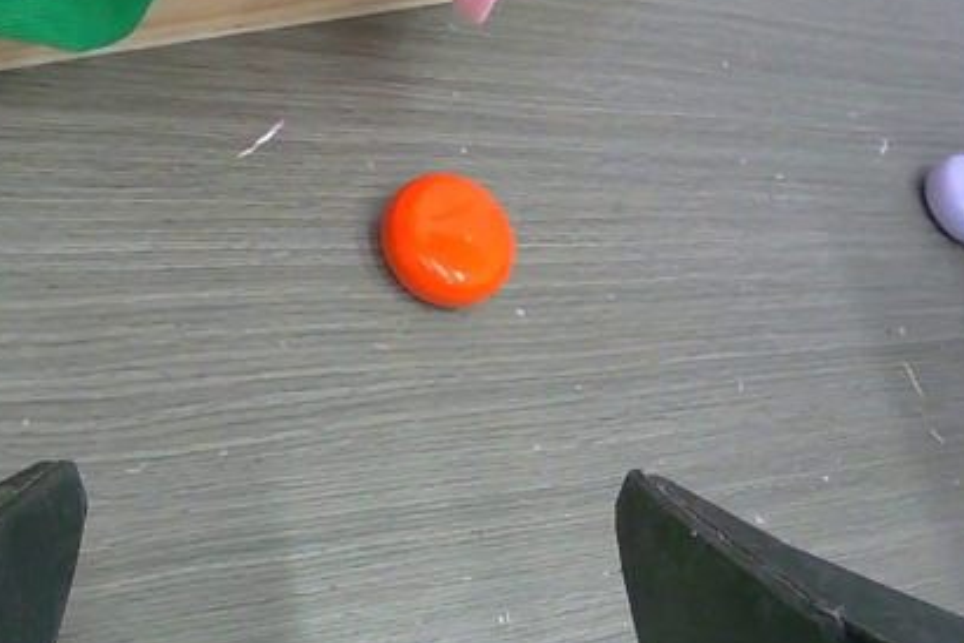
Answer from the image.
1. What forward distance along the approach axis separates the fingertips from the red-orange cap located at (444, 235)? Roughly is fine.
16 cm.
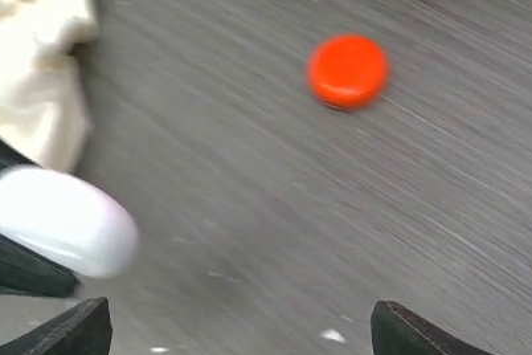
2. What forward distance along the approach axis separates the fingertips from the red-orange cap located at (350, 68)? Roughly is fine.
21 cm.
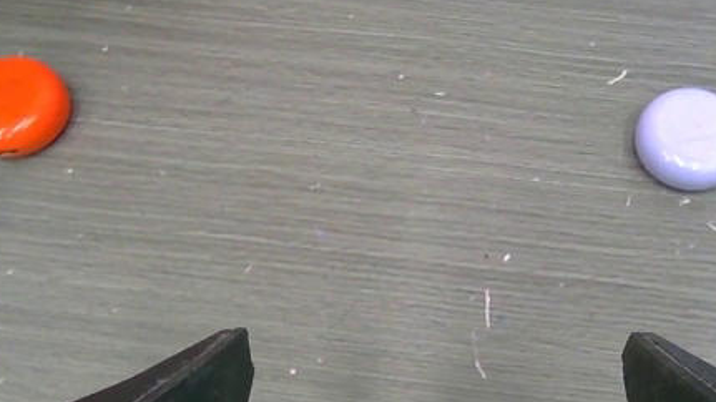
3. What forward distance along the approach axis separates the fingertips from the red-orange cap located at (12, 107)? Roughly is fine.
16 cm.
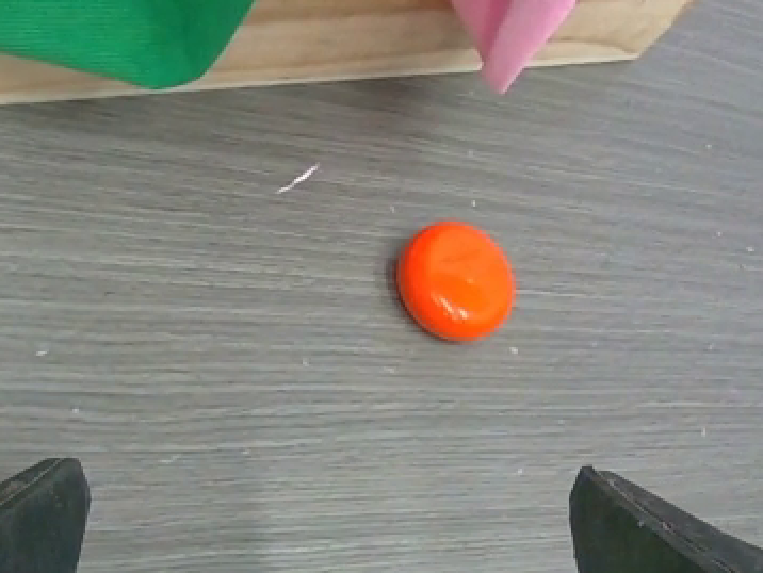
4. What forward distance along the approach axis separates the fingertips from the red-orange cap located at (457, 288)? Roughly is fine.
15 cm.
